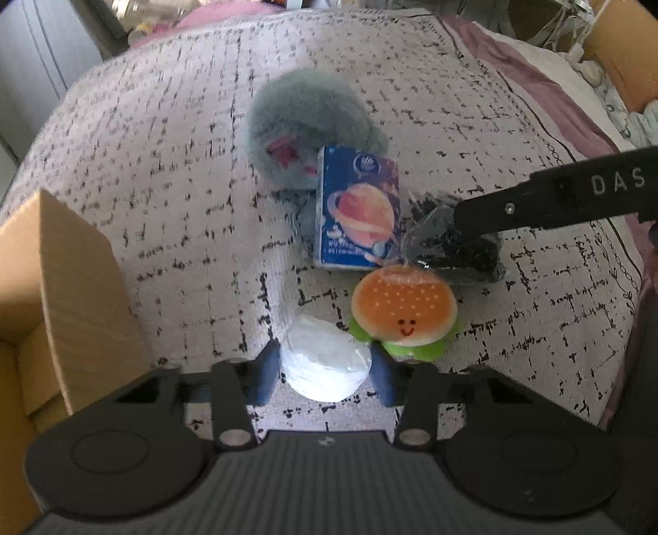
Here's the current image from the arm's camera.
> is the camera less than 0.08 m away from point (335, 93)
no
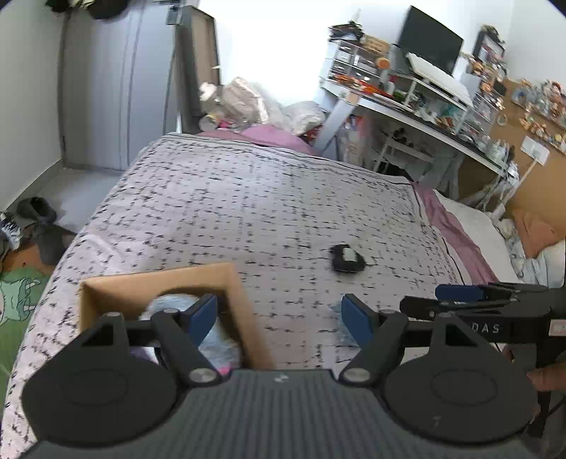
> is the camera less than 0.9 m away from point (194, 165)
yes
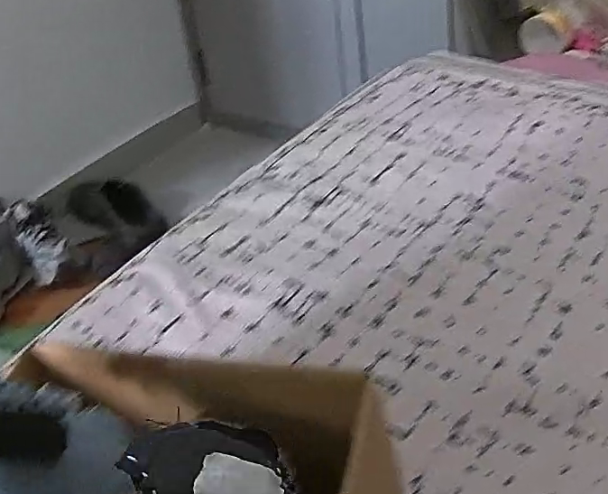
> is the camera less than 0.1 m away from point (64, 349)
no
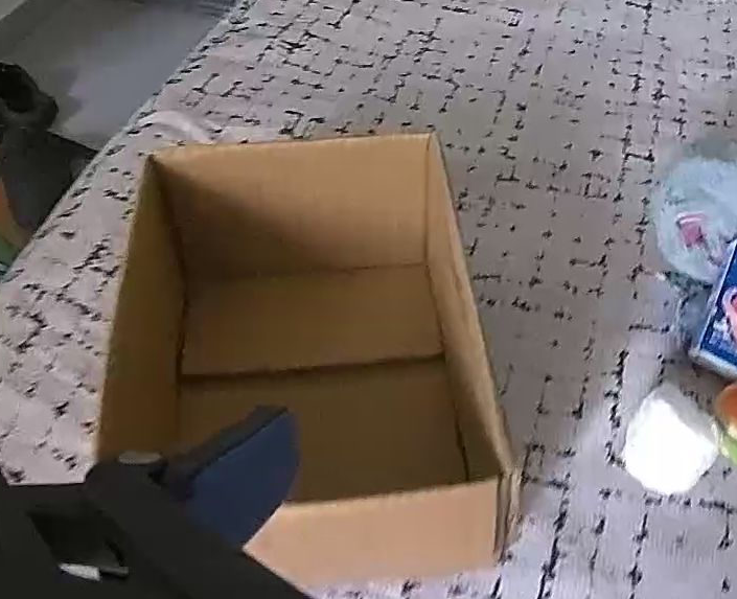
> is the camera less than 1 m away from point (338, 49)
yes
